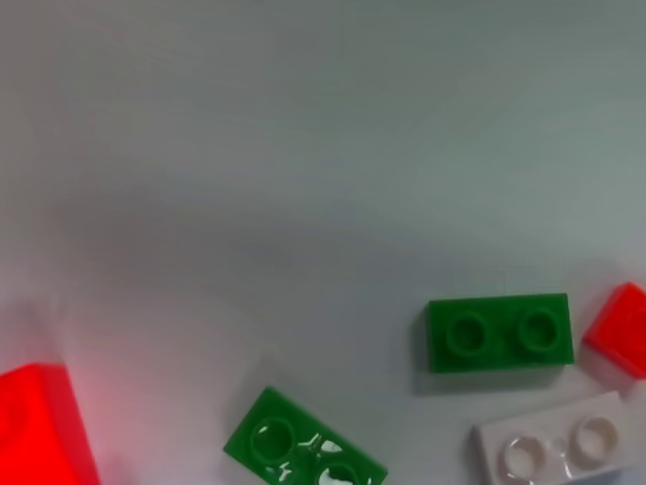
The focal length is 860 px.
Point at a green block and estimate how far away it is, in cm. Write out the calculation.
Position in the image: (499, 333)
Edges: (427, 338), (570, 329)
Size in pixels = √((570 - 427)² + (338 - 329)²) = 143 px
Real size ≈ 3.1 cm
Depth = focal length · real size / size in pixels = 860 · 3.1 / 143 = 18.6 cm
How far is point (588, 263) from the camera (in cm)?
20.2
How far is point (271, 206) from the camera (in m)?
0.200
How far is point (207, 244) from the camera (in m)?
0.197
